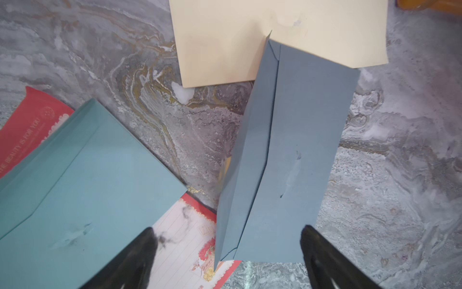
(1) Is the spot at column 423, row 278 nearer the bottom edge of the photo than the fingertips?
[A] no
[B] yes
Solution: B
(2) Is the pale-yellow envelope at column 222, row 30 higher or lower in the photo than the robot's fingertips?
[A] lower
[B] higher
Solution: B
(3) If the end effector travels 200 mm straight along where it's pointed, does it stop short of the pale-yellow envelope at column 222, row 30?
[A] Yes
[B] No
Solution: B
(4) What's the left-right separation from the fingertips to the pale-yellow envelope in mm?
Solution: 6 mm left
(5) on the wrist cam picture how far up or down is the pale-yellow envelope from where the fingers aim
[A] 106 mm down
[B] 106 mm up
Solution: B
